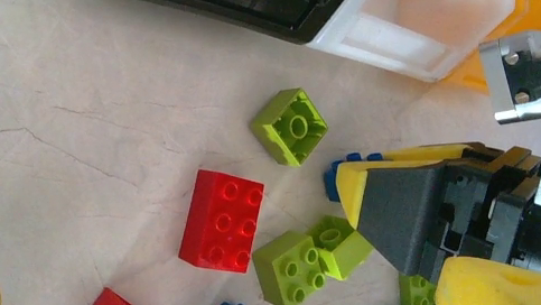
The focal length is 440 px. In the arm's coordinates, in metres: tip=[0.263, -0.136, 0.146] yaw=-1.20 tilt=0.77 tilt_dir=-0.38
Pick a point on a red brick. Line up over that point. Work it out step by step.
Red brick: pixel (222, 221)
Spot straight below the gripper: (59, 214)
Error right in the picture ≈ 0.074 m
Error up in the picture ≈ -0.007 m
Picture right, in the arm's axes = (cos(yaw), sin(yaw)) = (cos(-1.20), sin(-1.20)) = (0.362, -0.932)
Picture up, in the arm's axes = (-sin(yaw), cos(yaw)) = (0.932, 0.362)
Move = error right × picture right + error up × picture up = 0.074 × (0.362, -0.932) + (-0.007) × (0.932, 0.362) = (0.020, -0.072) m
Target = tip + move = (0.263, -0.136) + (0.020, -0.072) = (0.283, -0.208) m
Distance to move = √(0.020² + (-0.072)²) = 0.075 m
Lined up already (within 0.02 m)? 0.075 ≥ 0.02, so no
